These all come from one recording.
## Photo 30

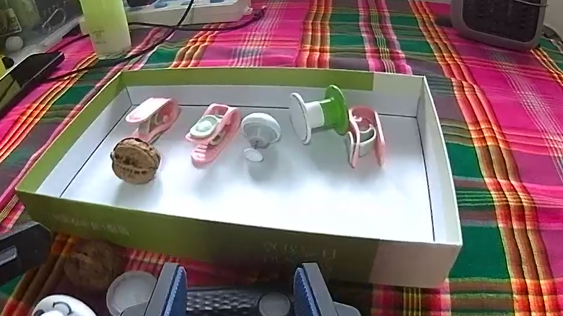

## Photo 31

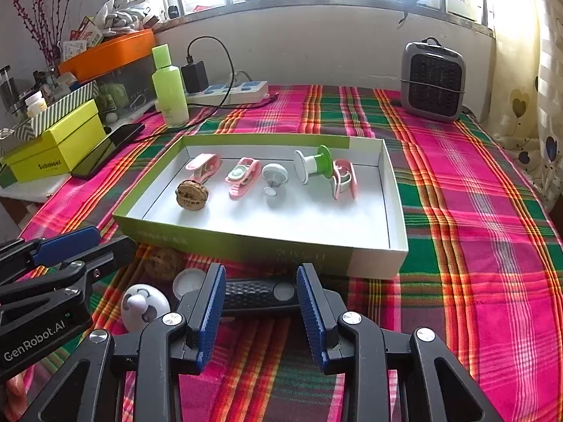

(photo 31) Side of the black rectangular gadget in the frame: left.
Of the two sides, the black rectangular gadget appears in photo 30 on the left.
